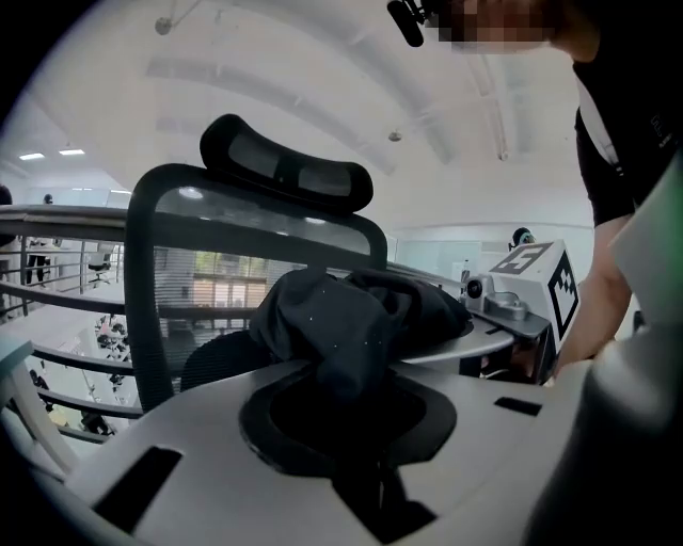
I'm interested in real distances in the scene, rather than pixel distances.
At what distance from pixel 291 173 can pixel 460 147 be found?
380.0cm

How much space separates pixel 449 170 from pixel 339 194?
398.2 cm

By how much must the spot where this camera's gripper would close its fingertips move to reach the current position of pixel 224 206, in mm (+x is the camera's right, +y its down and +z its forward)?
(-206, -167, 117)

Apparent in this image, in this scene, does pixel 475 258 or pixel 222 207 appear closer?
pixel 222 207

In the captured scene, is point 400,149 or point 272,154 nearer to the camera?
point 272,154

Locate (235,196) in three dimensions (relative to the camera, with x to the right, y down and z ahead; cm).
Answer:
(-18.3, -13.2, 23.4)

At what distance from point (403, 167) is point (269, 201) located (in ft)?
14.082

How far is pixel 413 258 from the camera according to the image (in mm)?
5119

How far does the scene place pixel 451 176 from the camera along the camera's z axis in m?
2.759

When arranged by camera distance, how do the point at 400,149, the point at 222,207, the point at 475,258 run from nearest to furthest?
the point at 222,207
the point at 400,149
the point at 475,258

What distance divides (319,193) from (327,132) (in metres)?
3.500

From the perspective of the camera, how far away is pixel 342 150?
3.095 m

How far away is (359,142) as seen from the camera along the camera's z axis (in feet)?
9.228

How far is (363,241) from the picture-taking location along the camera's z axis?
0.403 m

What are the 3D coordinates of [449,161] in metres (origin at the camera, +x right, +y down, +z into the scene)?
(2.362, -2.431, 2.701)

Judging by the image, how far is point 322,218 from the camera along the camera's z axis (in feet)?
1.111

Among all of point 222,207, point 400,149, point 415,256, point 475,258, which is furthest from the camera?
point 415,256

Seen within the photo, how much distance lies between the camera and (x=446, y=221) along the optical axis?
2.867 metres

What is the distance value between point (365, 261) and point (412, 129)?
10.792 ft

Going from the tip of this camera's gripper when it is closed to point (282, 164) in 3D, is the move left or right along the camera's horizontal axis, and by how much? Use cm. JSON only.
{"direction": "left", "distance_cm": 12.6}

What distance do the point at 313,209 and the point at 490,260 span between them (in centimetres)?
508.4

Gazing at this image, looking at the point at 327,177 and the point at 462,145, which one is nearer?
the point at 327,177

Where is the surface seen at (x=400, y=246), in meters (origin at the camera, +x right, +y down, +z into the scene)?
(2.117, -0.927, 5.504)

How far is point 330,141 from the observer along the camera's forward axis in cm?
283.6

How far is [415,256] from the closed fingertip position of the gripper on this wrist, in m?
5.590

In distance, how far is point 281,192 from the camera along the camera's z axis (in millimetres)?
275
